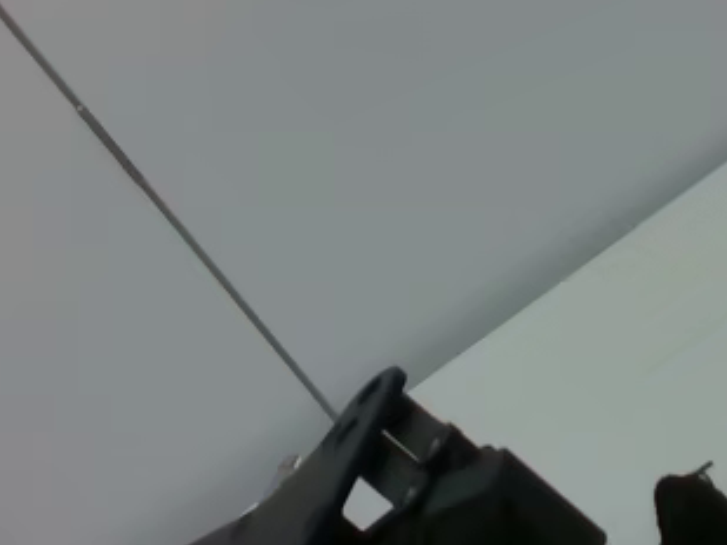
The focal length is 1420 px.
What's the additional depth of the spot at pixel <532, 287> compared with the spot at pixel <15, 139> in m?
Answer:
0.111 m
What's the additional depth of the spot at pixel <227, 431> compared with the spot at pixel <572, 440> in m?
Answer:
0.109 m
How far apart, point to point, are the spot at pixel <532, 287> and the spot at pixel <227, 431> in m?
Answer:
0.176 m
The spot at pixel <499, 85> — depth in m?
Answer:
0.703 m
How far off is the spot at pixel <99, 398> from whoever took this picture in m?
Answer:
0.713 m
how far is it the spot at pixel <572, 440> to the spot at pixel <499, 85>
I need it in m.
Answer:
0.184 m
